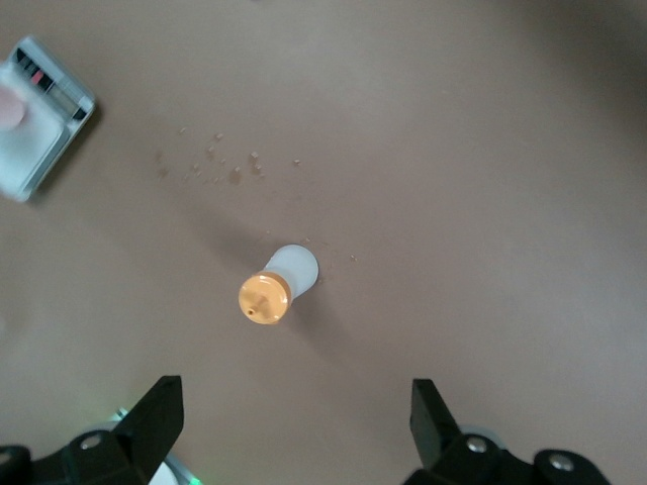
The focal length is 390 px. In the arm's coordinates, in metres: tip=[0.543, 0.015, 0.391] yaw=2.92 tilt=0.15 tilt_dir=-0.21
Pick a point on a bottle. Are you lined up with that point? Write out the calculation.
Bottle: pixel (290, 272)
Going straight down, the gripper lands at: (358, 254)
Gap right in the image ≈ -0.074 m
Gap up in the image ≈ -0.009 m
Image right, in the arm's axes = (cos(yaw), sin(yaw)) = (cos(2.92), sin(2.92)) = (-0.976, 0.220)
Image up, in the arm's axes = (-sin(yaw), cos(yaw)) = (-0.220, -0.976)
Move = gap right * image right + gap up * image up = -0.074 * (-0.976, 0.220) + (-0.009) * (-0.220, -0.976) = (0.074, -0.007) m
Goal = tip + move = (0.543, 0.015) + (0.074, -0.007) = (0.617, 0.008) m
Length of the move = sqrt(0.074^2 + (-0.007)^2) = 0.074 m
Lined up (within 0.02 m)? 0.074 >= 0.02, so no
